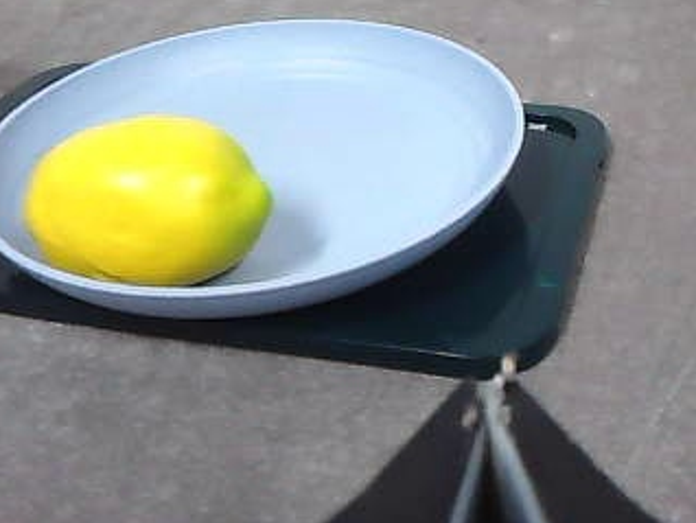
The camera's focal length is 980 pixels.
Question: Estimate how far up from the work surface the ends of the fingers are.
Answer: Approx. 119 millimetres.

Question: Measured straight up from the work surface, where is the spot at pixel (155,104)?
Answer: Approx. 17 millimetres.

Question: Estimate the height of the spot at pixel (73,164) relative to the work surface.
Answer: Approx. 55 millimetres.

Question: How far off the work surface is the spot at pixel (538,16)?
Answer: Approx. 0 millimetres.

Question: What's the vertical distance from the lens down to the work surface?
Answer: Approx. 214 millimetres.

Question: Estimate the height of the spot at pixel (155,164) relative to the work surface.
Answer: Approx. 57 millimetres.

